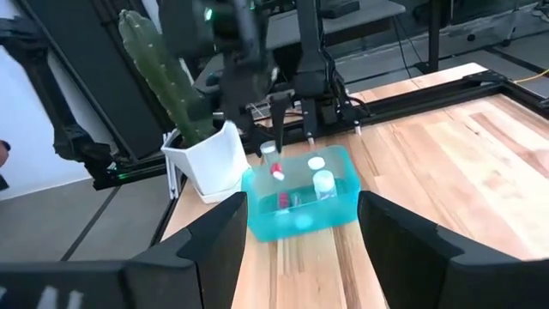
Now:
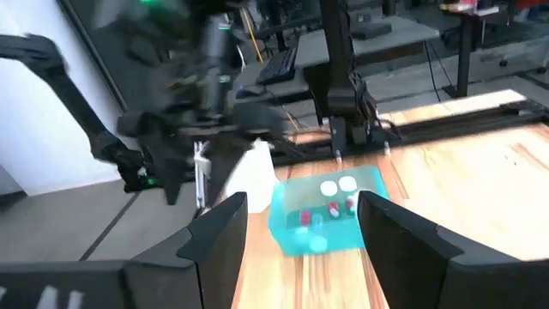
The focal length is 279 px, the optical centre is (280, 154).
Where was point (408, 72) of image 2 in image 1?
[382, 50]
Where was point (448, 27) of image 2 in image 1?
[418, 3]
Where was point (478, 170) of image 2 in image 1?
[443, 142]
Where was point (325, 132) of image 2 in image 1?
[297, 114]
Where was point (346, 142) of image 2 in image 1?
[318, 123]
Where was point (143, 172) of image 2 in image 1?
[113, 167]
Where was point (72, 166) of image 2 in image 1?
[42, 166]
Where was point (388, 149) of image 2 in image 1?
[358, 127]
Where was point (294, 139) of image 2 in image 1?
[266, 123]
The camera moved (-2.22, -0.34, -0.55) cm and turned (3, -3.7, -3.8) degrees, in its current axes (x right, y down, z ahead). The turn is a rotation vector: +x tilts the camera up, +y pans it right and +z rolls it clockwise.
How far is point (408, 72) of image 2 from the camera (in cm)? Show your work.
Same point in image 1: (382, 50)
Lens distortion: small
Corrected for the turn = (382, 50) rotated by (-3, 3.7, 3.8) degrees = (407, 71)
Disparity in x = 407 − 408 = -1 px, too small to triangulate
Depth ≈ 321.2 cm
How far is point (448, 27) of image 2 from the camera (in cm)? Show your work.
Same point in image 1: (418, 3)
Lens distortion: small
Corrected for the turn = (418, 3) rotated by (-3, 3.7, 3.8) degrees = (447, 26)
Disparity in x = 447 − 448 = -1 px, too small to triangulate
Depth ≈ 302.2 cm
